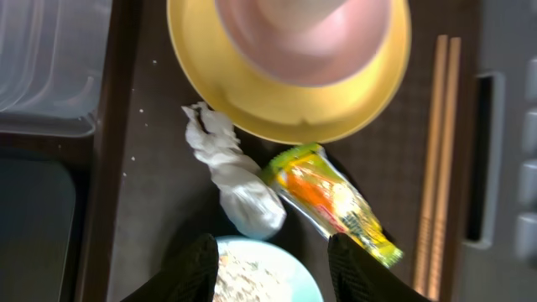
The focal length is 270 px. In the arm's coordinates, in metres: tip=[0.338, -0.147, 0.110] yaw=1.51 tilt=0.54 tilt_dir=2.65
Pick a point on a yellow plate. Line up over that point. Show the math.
Yellow plate: pixel (291, 114)
Going straight down, the gripper lands at: (236, 205)
Gap right in the image ~ 0.043 m
Gap up in the image ~ 0.067 m
Image right, in the arm's axes = (cos(yaw), sin(yaw)) = (cos(1.51), sin(1.51)) = (0.061, 0.998)
Image up, in the arm's axes = (-sin(yaw), cos(yaw)) = (-0.998, 0.061)
Move = gap right * image right + gap up * image up = 0.043 * (0.061, 0.998) + 0.067 * (-0.998, 0.061) = (-0.064, 0.047) m
New position = tip + move = (0.338, -0.147) + (-0.064, 0.047) = (0.274, -0.100) m
Distance to move = sqrt((-0.064)**2 + 0.047**2) = 0.079 m
Lined up before the move (within 0.02 m)? 0.079 >= 0.02, so no
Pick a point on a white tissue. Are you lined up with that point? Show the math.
White tissue: pixel (250, 202)
Going straight down, the gripper lands at: (236, 205)
Gap right in the image ~ 0.008 m
Gap up in the image ~ 0.003 m
Image right, in the arm's axes = (cos(yaw), sin(yaw)) = (cos(1.51), sin(1.51)) = (0.061, 0.998)
Image up, in the arm's axes = (-sin(yaw), cos(yaw)) = (-0.998, 0.061)
Move = gap right * image right + gap up * image up = 0.008 * (0.061, 0.998) + 0.003 * (-0.998, 0.061) = (-0.003, 0.008) m
New position = tip + move = (0.338, -0.147) + (-0.003, 0.008) = (0.335, -0.139) m
Distance to move = sqrt((-0.003)**2 + 0.008**2) = 0.009 m
Lined up (within 0.02 m)? 0.009 < 0.02, so yes
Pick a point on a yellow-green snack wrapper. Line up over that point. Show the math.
Yellow-green snack wrapper: pixel (300, 174)
Going straight down, the gripper lands at: (236, 205)
Gap right in the image ~ 0.047 m
Gap up in the image ~ 0.021 m
Image right, in the arm's axes = (cos(yaw), sin(yaw)) = (cos(1.51), sin(1.51)) = (0.061, 0.998)
Image up, in the arm's axes = (-sin(yaw), cos(yaw)) = (-0.998, 0.061)
Move = gap right * image right + gap up * image up = 0.047 * (0.061, 0.998) + 0.021 * (-0.998, 0.061) = (-0.018, 0.048) m
New position = tip + move = (0.338, -0.147) + (-0.018, 0.048) = (0.320, -0.099) m
Distance to move = sqrt((-0.018)**2 + 0.048**2) = 0.051 m
Lined up before the move (within 0.02 m)? 0.051 >= 0.02, so no
